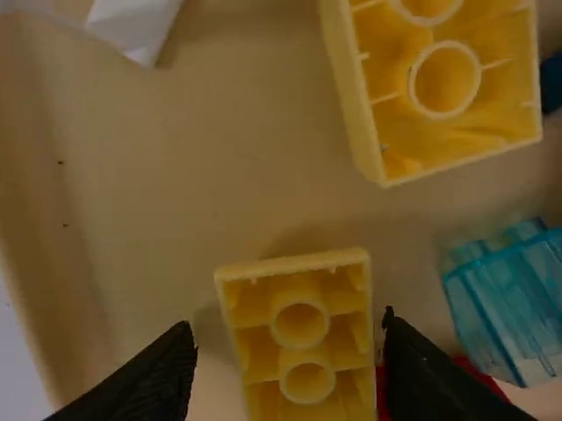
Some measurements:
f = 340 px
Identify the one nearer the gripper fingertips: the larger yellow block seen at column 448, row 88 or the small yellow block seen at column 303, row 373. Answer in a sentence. From the fingertips, the nearer of the larger yellow block seen at column 448, row 88 and the small yellow block seen at column 303, row 373 is the small yellow block.
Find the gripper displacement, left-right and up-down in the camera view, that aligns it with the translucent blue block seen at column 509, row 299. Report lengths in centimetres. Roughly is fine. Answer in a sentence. Aligning the claw with the translucent blue block seen at column 509, row 299 in the gripper frame takes 6 centimeters to the right and 1 centimeter up.
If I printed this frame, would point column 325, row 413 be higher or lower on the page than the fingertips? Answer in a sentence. In the frame, point column 325, row 413 appears lower than the fingertips.
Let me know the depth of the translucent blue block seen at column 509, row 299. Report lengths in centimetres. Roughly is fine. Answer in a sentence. The z-distance from the camera to the translucent blue block seen at column 509, row 299 is 9 centimeters.
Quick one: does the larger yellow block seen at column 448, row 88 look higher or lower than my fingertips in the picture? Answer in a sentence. The larger yellow block seen at column 448, row 88 is higher in the picture.
